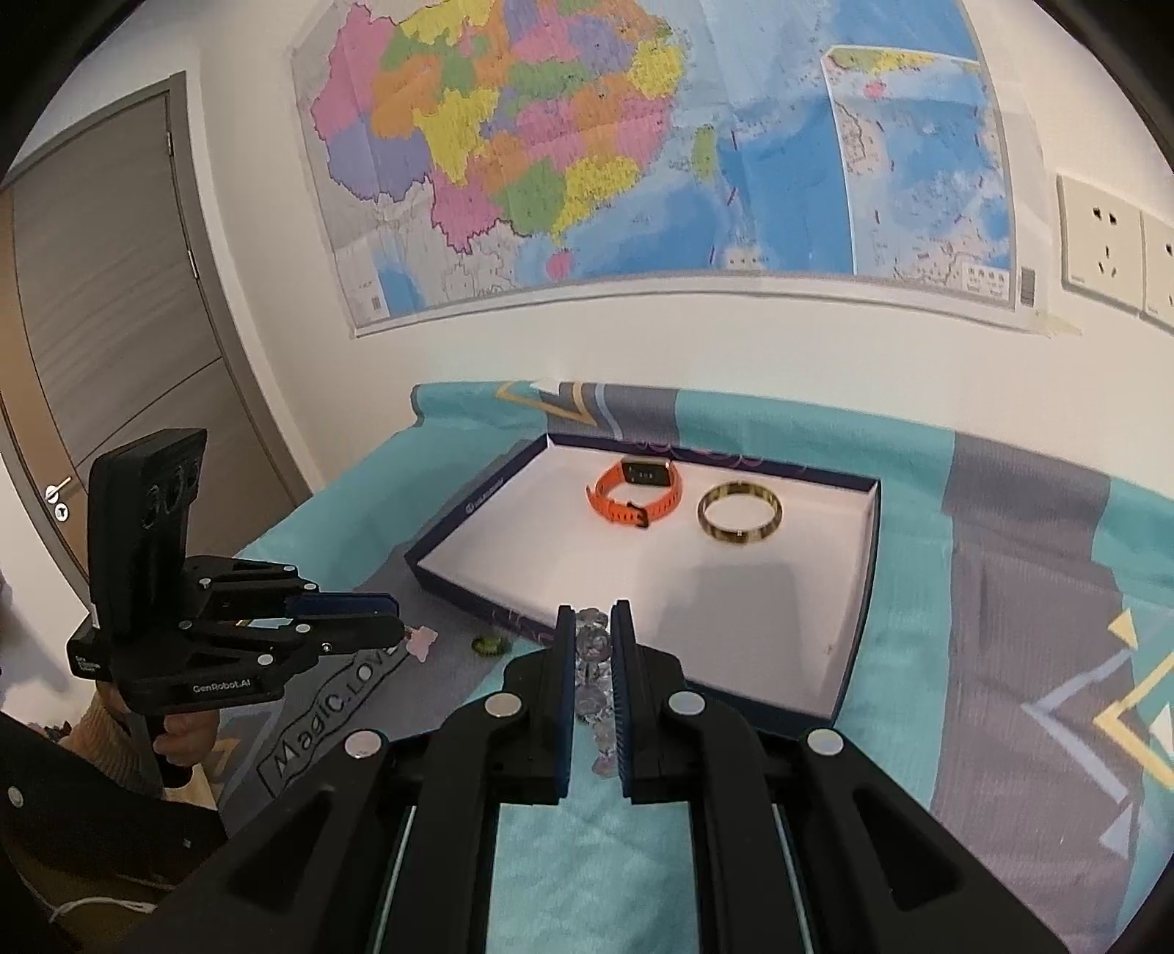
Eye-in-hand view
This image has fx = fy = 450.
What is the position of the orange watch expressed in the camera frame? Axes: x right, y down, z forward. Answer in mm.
39, -29, 363
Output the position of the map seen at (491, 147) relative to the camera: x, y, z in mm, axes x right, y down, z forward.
-102, -373, 347
